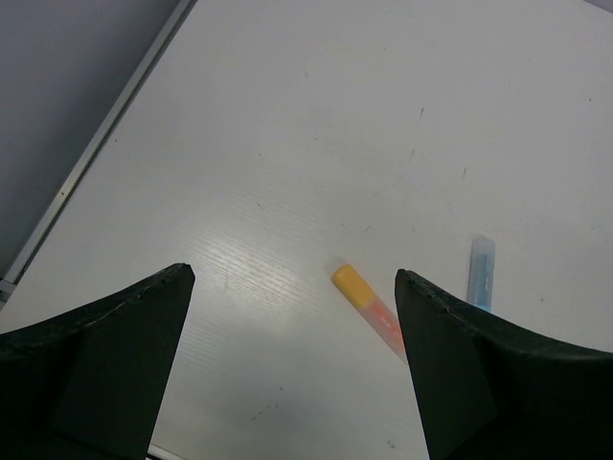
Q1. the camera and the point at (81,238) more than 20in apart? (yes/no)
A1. No

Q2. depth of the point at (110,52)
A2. The point at (110,52) sits about 402mm away.

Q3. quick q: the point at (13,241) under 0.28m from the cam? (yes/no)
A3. No

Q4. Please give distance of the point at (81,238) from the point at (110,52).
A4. The distance is about 204mm.

